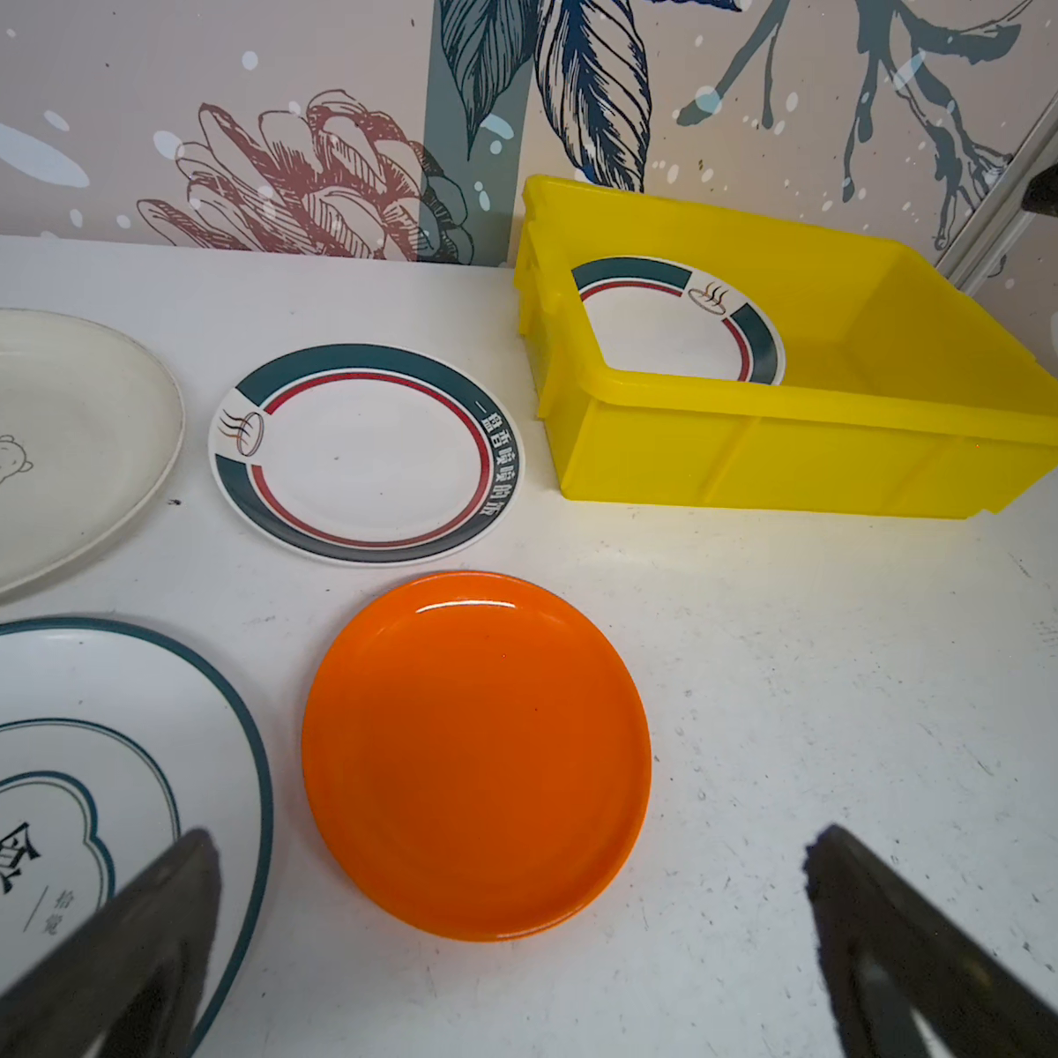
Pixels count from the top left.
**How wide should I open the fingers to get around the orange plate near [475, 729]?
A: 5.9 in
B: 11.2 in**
A

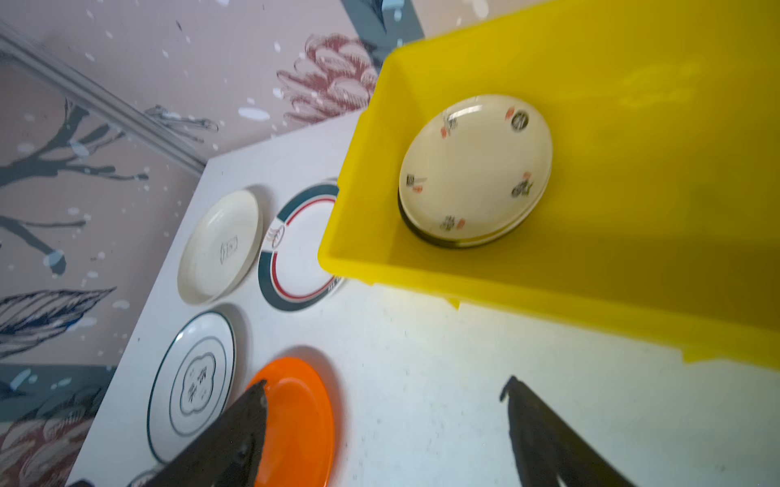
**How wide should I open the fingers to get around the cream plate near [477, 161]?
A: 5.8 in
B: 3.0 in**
A

